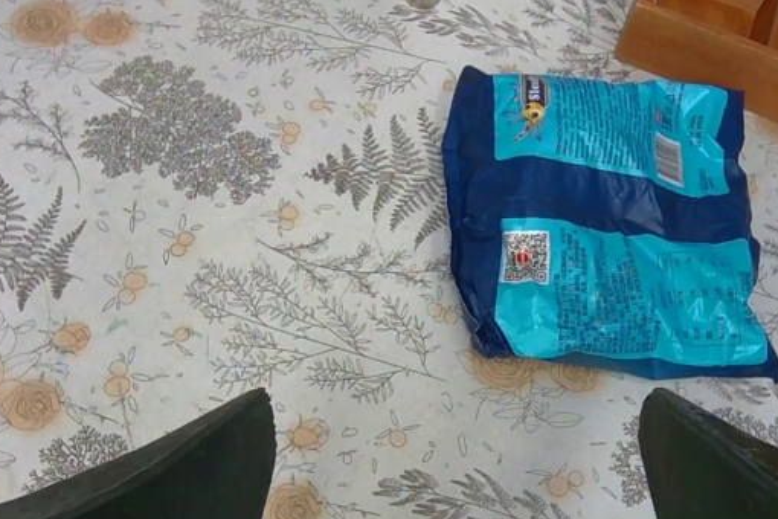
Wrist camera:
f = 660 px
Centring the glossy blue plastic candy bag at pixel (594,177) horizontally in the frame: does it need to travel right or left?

Left

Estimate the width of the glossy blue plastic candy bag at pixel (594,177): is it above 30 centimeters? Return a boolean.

False

